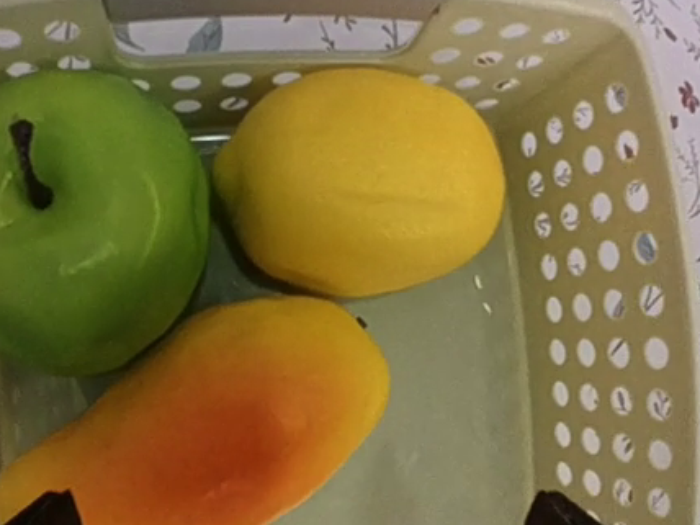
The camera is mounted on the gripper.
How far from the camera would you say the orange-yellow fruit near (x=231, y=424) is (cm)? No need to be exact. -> 13 cm
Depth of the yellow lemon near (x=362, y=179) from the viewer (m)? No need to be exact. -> 0.14 m
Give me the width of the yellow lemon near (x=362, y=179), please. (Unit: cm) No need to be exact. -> 8 cm
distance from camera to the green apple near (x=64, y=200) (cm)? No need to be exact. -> 11 cm
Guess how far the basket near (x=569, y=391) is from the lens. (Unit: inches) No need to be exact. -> 7 in
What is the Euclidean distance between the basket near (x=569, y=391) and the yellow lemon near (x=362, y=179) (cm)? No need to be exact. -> 11 cm
